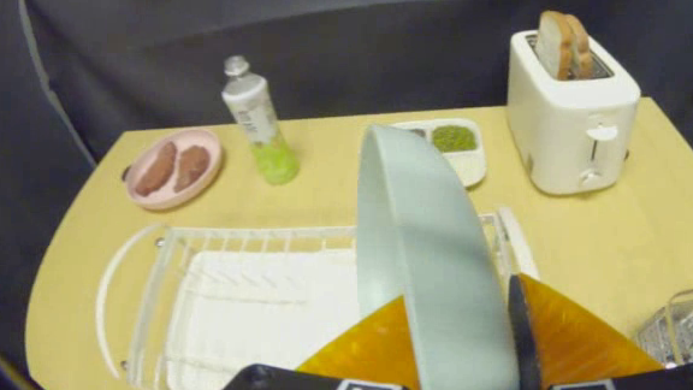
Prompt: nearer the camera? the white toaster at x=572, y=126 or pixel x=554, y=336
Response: I'd say pixel x=554, y=336.

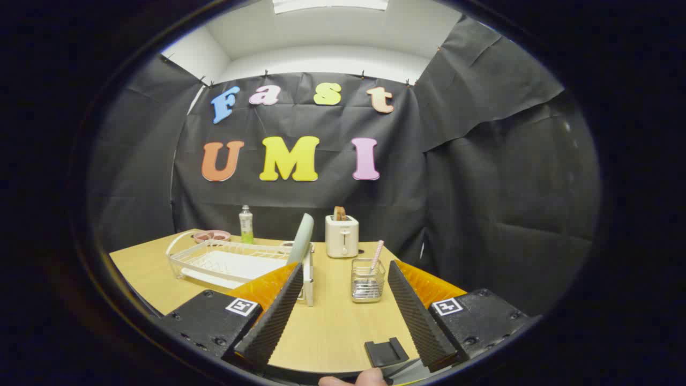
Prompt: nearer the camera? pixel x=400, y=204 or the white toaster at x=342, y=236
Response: I'd say the white toaster at x=342, y=236.

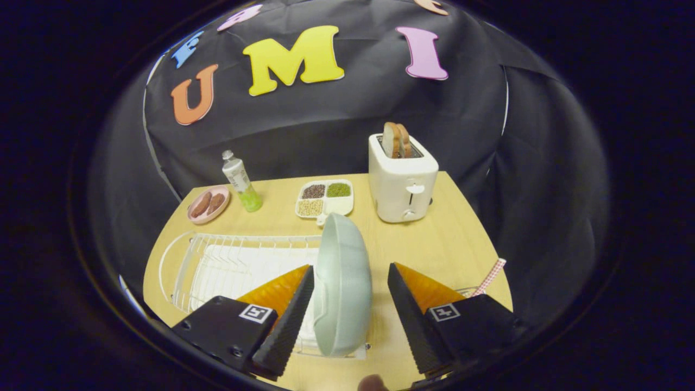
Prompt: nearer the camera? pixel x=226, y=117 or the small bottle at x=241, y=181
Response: I'd say the small bottle at x=241, y=181.

